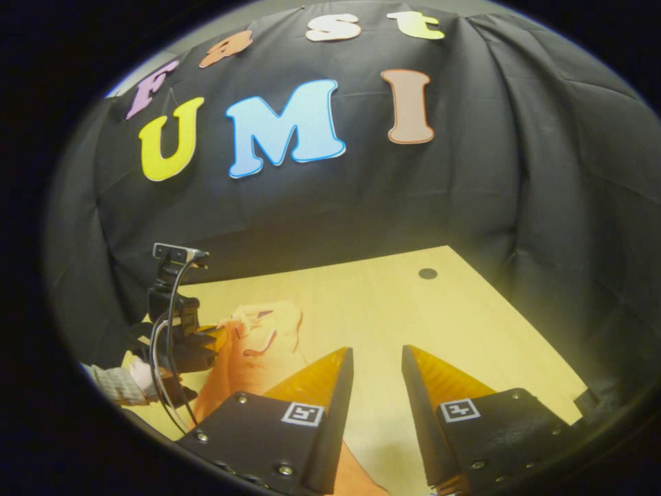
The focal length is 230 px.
The camera is separated from the spot at pixel (407, 160) by 58 cm.
Checking the spot at pixel (393, 133) against the spot at pixel (236, 282), the farther from the camera turns out to be the spot at pixel (236, 282).
The real-world distance between the spot at pixel (236, 282) and the spot at pixel (248, 196) is approximately 35 cm.
The camera sees the spot at pixel (522, 361) at a depth of 23 cm.
As the crow flies, the spot at pixel (522, 361) to the spot at pixel (404, 272) is 43 cm.
The range from the camera to the spot at pixel (248, 196) is 65 cm.
